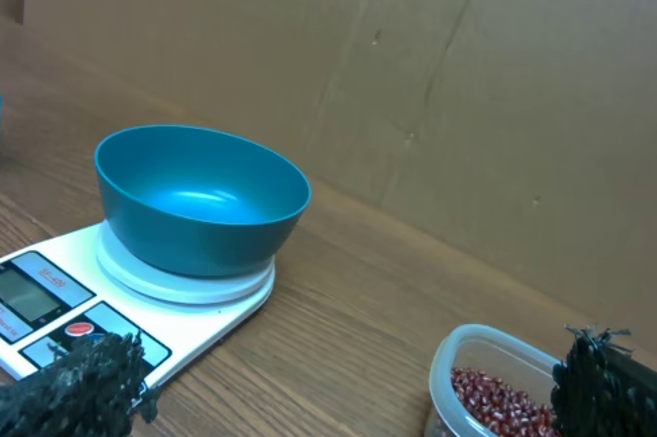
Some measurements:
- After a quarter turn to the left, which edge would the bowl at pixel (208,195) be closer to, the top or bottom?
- bottom
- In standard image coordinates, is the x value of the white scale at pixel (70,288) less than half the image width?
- yes
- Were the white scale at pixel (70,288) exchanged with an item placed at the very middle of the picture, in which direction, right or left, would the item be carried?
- left
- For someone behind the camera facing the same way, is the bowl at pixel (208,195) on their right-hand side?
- no
